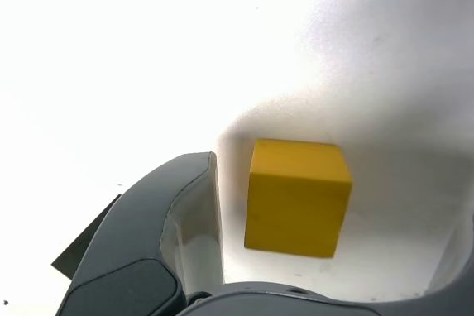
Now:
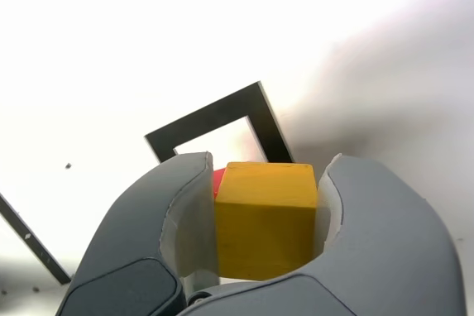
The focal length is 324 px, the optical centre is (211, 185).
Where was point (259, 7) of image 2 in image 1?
[82, 129]
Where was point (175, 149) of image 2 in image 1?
hidden
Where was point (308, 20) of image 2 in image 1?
[132, 127]
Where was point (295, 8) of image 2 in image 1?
[114, 120]
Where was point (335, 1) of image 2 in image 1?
[147, 102]
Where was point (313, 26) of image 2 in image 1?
[140, 131]
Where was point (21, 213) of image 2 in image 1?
out of view
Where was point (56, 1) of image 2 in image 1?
out of view
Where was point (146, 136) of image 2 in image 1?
[52, 264]
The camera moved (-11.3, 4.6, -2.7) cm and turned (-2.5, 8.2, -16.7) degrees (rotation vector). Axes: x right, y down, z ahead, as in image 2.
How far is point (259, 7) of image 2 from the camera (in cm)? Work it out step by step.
Same point in image 1: (82, 129)
Lens distortion: small
With the camera's turn undone = (82, 129) rotated by (2.5, -8.2, 16.7) degrees = (50, 66)
Shift in x = 50 − 259 = -209 px
Pixels from centre = 50 − 211 = -161 px
Depth = (focal length × move right − pixels from centre × move ahead) / shift = (324 × (-11.3) − (-161) × (-2.7)) / (-209) = (-3661.2 − 434.7) / (-209) = -4095.9 / (-209) = 19.6 cm
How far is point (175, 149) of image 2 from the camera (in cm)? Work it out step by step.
Same point in image 1: hidden, so can't triangulate
Depth ≈ 25.2 cm
